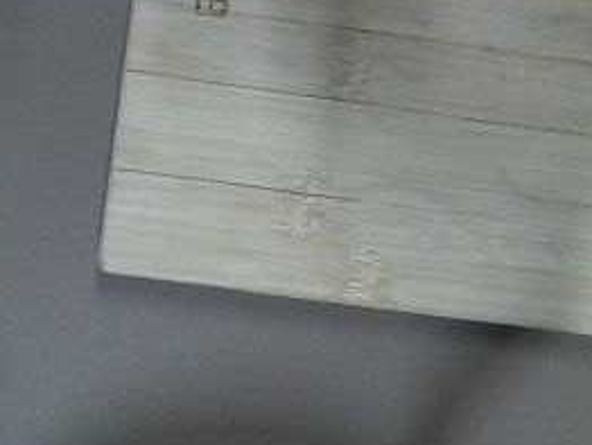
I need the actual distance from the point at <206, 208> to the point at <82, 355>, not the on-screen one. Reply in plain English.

Around 66 millimetres, point to point.

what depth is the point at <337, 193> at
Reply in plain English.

337 millimetres.

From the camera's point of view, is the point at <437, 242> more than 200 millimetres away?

yes

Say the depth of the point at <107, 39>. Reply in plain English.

About 331 millimetres from the camera.

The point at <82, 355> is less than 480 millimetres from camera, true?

yes

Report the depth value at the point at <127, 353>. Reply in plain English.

It's about 344 millimetres away.

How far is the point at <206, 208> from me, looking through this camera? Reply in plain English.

It's roughly 330 millimetres from the lens.

